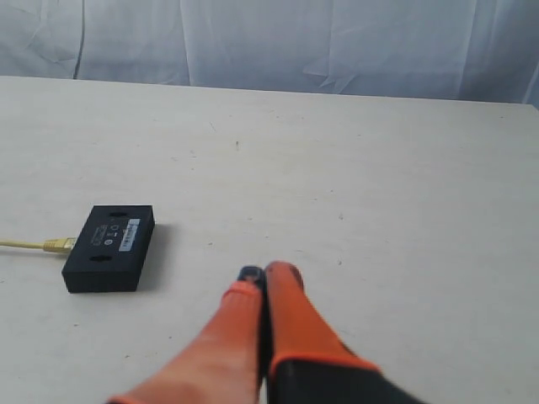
What depth would a depth sensor at the camera report for the black network box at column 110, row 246 (cm)? Answer in a sentence.

The distance from the camera to the black network box is 33.6 centimetres.

How far apart sideways are the gripper tips and the black network box, and in what direction (cm)? Answer in a sentence.

The side offset from the fingertips to the black network box works out to 12.4 centimetres left.

